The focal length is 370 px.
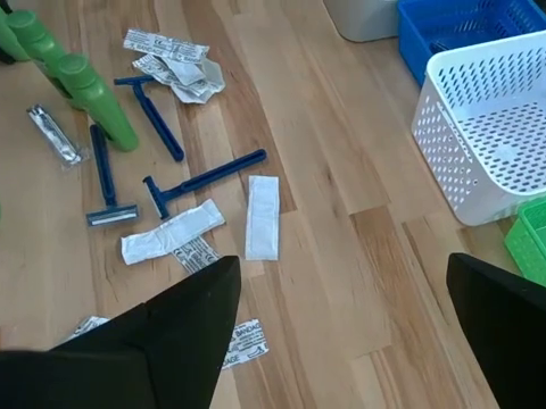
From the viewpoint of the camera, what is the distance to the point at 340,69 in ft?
1.377

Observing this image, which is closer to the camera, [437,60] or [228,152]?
[437,60]

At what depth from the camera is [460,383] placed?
0.895 ft

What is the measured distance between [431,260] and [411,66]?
0.227 m

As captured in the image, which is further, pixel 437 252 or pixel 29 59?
pixel 29 59

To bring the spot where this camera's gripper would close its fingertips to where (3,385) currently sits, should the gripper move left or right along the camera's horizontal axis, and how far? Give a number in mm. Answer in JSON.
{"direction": "left", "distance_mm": 49}

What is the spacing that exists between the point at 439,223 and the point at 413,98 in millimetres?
152

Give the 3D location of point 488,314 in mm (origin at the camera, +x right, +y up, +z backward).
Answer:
(50, -26, -80)

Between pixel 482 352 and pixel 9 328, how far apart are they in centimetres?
34.8

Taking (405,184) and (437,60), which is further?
(405,184)

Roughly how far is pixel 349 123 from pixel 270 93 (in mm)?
94

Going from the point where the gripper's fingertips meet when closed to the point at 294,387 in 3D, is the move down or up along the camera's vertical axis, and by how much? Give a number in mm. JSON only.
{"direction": "down", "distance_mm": 122}

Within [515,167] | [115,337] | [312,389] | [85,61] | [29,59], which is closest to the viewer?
[115,337]

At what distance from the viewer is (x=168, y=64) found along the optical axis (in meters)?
0.418

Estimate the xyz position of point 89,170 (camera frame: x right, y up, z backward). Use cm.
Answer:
(-17.4, 3.2, -37.3)

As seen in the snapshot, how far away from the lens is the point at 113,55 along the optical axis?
43.9cm

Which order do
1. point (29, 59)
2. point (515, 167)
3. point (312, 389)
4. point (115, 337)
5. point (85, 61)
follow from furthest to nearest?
point (29, 59) → point (515, 167) → point (85, 61) → point (312, 389) → point (115, 337)

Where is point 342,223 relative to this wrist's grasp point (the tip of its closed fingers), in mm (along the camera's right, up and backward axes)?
(42, 1, -230)

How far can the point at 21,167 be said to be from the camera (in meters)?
0.378

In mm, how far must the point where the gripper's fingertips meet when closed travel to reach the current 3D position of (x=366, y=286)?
218

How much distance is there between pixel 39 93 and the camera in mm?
418

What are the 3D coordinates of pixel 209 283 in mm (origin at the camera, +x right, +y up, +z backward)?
(-14, -18, -86)

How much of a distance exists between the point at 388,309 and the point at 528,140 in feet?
0.795

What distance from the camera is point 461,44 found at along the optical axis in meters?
0.427

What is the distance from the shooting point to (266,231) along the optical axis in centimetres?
33.3

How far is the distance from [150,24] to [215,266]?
0.451 metres

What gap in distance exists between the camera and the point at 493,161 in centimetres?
35.3
